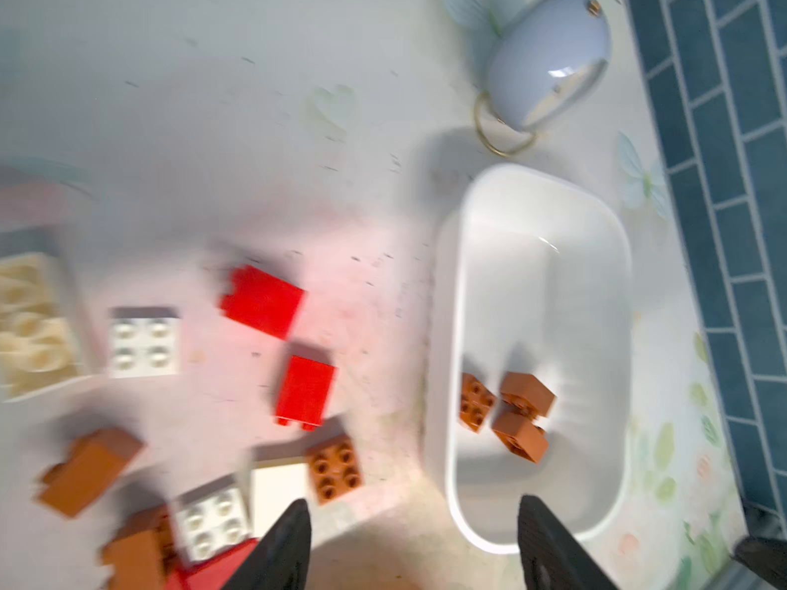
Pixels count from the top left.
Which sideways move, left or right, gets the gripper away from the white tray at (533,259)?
left

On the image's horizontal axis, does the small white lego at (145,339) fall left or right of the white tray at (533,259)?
left

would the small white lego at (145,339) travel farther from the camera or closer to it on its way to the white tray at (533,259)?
farther

